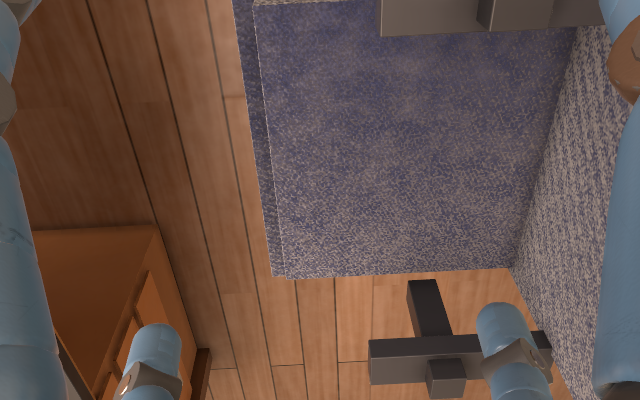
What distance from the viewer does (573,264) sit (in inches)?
24.74

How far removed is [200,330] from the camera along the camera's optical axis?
1.832 m

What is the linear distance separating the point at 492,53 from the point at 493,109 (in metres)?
0.080

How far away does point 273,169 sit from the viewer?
69.6 centimetres

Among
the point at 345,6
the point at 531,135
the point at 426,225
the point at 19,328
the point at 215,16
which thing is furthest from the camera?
the point at 215,16

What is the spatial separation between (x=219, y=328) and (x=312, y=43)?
1.469 metres

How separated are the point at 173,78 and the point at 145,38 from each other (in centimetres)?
11.6

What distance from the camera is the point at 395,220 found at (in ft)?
2.491

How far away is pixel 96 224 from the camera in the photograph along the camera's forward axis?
151.4cm

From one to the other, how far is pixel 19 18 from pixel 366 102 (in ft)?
1.825

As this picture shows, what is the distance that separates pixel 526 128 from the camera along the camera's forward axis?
669 millimetres

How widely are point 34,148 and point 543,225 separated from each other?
4.358 feet

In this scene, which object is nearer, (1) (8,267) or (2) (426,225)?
(1) (8,267)

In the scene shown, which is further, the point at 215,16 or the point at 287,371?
the point at 287,371

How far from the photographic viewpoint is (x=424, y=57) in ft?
1.983

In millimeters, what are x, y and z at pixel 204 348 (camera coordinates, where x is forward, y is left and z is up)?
(1892, 463, -595)

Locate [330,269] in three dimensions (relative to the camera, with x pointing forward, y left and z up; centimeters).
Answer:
(81.9, -1.8, -12.0)

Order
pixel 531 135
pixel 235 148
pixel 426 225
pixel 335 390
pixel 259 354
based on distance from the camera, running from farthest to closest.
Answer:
1. pixel 335 390
2. pixel 259 354
3. pixel 235 148
4. pixel 426 225
5. pixel 531 135

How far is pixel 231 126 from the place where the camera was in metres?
1.326

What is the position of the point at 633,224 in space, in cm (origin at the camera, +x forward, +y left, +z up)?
(6.2, -4.1, -0.3)

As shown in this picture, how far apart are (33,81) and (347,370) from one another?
155.8cm

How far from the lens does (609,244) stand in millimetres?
66
